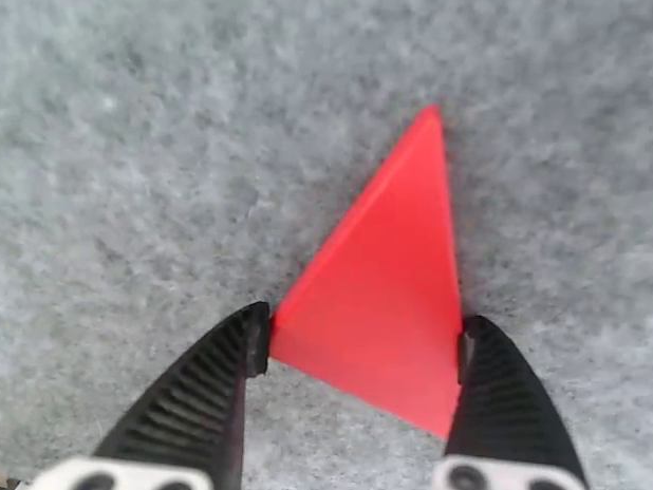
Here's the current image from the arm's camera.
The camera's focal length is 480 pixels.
Question: I'd like the distance from the camera to pixel (x=624, y=190). Give it in inches.
Answer: 3.7 inches

Question: camera to pixel (x=178, y=339) longer than camera to pixel (x=557, y=173)? Answer yes or no.
Answer: yes

Question: What distance separates pixel (x=204, y=181) from the camera? Give it in inches.
Answer: 4.1 inches

